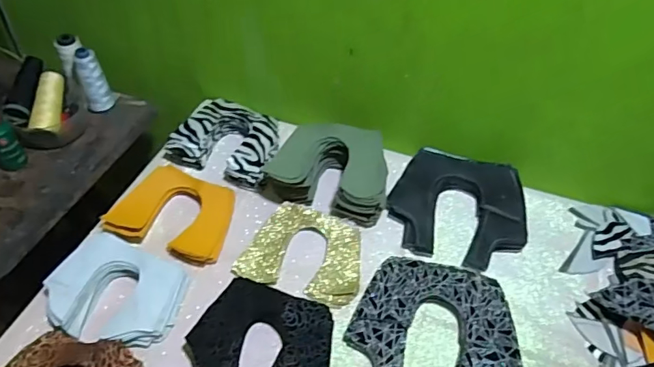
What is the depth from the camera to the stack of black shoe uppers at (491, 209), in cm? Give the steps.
Opposite edges: (386, 209), (526, 209)
True span parallel to the image plane: about 20.6 cm
Span in pixels = 526 - 386 = 140 px
Focal length: about 490 px
Distance = focal length * true span / span in pixels = 490 * 20.6 / 140 = 72.1 cm
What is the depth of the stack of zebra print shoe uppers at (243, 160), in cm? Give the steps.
Opposite edges: (180, 123), (272, 157)
True span parallel to the image plane: about 15.7 cm
Span in pixels = sqrt((272 - 180)^2 + (157 - 123)^2) = 98 px
Distance = focal length * true span / span in pixels = 490 * 15.7 / 98 = 78.5 cm
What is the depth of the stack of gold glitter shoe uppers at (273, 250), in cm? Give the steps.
Opposite edges: (240, 253), (358, 292)
True span parallel to the image plane: about 17.1 cm
Span in pixels = sqrt((358 - 240)^2 + (292 - 253)^2) = 124 px
Distance = focal length * true span / span in pixels = 490 * 17.1 / 124 = 67.6 cm
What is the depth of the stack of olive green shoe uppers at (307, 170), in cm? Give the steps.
Opposite edges: (264, 173), (388, 173)
True span parallel to the image plane: about 18.7 cm
Span in pixels = 388 - 264 = 124 px
Distance = focal length * true span / span in pixels = 490 * 18.7 / 124 = 73.9 cm
